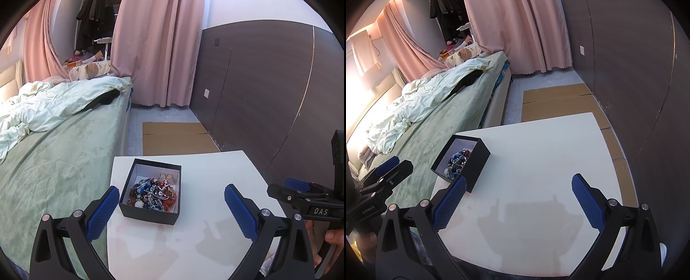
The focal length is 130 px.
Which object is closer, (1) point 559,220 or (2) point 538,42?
(1) point 559,220

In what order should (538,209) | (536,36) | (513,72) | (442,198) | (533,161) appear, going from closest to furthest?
(442,198) → (538,209) → (533,161) → (536,36) → (513,72)

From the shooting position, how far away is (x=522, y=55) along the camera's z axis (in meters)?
1.362

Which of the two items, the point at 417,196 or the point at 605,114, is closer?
the point at 417,196

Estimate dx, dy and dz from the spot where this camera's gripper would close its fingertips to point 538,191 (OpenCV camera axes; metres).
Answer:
(0.038, 0.064, 0.108)

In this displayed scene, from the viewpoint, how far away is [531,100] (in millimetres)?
1238

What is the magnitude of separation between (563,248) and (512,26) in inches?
66.99

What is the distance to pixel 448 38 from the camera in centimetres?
154.8

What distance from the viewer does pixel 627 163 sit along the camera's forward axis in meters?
0.581

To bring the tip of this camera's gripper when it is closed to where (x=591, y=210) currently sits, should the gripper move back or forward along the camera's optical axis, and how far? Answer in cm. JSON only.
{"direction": "back", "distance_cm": 6.2}

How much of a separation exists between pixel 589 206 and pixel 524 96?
4.360 ft

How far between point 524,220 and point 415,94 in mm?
1438

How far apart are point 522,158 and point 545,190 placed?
0.093 metres

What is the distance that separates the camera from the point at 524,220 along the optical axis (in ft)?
0.671

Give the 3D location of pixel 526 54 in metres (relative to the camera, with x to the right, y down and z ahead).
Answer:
(0.100, -1.001, 1.353)

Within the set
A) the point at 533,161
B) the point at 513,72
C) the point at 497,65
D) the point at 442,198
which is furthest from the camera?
the point at 513,72

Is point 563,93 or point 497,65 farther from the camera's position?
point 563,93

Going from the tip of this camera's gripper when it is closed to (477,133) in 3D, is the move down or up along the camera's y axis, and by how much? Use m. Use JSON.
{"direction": "up", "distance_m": 0.052}

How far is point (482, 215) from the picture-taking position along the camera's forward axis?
229 mm

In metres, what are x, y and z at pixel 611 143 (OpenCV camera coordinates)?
(0.605, 0.031, 0.702)

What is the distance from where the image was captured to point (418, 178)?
1.120 feet

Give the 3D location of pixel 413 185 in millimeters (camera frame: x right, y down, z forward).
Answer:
(-355, 162, 323)

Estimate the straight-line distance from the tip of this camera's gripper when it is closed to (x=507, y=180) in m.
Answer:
0.153

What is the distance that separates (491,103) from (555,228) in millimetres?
830

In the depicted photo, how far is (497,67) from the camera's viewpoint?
1.018m

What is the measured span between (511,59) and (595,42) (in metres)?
1.052

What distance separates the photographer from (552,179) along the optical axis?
0.246 meters
